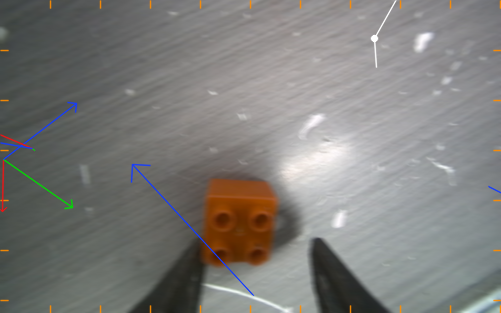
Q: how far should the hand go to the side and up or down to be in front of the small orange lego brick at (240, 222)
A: Needs 6 mm to the left and 29 mm up to point at the small orange lego brick at (240, 222).
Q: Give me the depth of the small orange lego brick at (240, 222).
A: About 75 mm.
